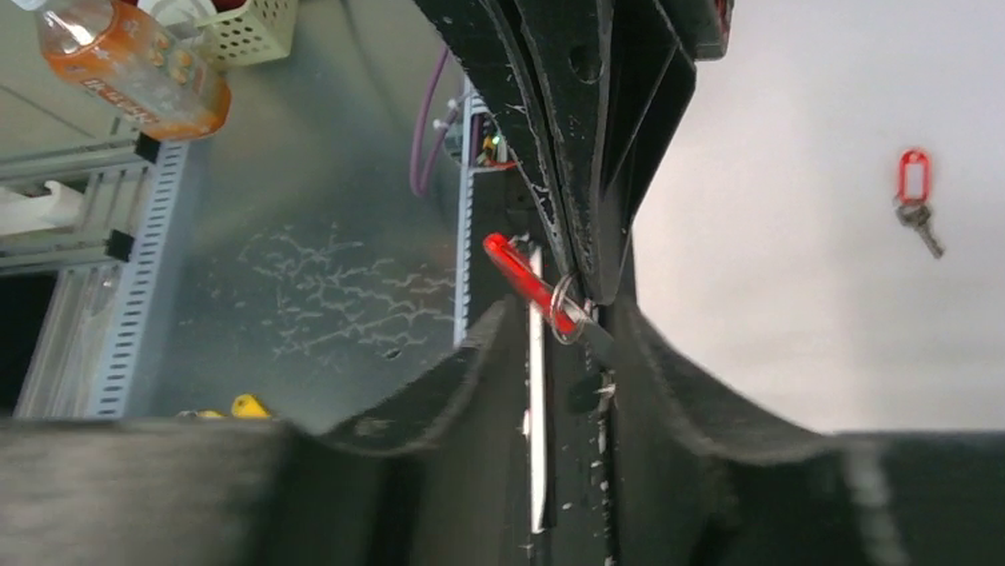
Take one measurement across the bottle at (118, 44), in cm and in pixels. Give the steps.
Physical size ≈ 9.5 cm
Opposite edges: (87, 93), (141, 11)
Size in the image = √((141 − 87)² + (93 − 11)²) = 98 px
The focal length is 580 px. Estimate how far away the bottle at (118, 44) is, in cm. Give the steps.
Depth = focal length × physical size / size in the image = 580 × 9.5 / 98 = 56.2 cm
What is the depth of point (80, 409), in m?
0.555
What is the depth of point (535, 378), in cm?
48.9
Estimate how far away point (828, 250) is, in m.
0.489
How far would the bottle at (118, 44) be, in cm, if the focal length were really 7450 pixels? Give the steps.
Depth = focal length × physical size / size in the image = 7450 × 9.5 / 98 = 722.2 cm
